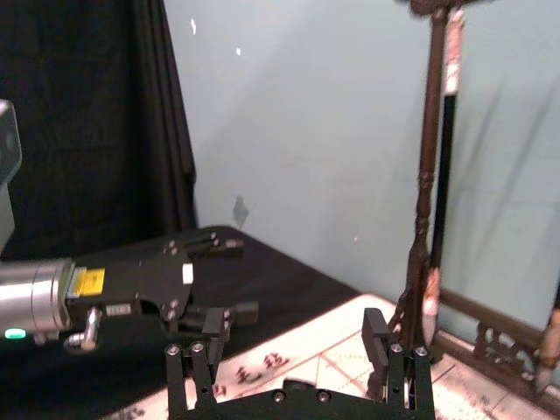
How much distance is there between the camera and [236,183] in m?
0.764

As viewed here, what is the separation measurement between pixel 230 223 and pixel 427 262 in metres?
0.587

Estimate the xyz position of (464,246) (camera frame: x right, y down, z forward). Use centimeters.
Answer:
(20.5, 4.0, 37.8)

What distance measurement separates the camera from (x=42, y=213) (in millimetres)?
766

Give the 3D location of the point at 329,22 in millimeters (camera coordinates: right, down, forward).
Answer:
(70, -259, 471)

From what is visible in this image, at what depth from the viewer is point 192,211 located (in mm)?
943

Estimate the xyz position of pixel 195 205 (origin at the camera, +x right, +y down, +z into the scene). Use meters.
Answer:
(-0.235, -0.014, 0.981)

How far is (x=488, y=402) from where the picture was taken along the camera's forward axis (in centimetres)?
30.9

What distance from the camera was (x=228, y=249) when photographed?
1.132ft

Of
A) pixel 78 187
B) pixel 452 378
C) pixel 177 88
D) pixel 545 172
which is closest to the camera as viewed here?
pixel 545 172

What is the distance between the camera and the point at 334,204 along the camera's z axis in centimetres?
53.2

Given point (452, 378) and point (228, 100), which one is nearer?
point (452, 378)

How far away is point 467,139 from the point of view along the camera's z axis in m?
0.354

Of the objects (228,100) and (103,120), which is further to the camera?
(103,120)

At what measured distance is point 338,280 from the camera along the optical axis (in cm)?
53.8

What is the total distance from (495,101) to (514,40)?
5.3 cm

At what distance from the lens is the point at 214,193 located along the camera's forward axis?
866 millimetres

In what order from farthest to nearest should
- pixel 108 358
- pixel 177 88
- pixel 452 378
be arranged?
pixel 177 88 > pixel 108 358 > pixel 452 378

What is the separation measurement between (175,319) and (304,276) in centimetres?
31.9

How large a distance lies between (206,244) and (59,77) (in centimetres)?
65.6

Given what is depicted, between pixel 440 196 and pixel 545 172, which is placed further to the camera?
pixel 545 172

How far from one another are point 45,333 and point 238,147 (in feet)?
1.698

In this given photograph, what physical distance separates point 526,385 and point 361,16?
0.421 meters
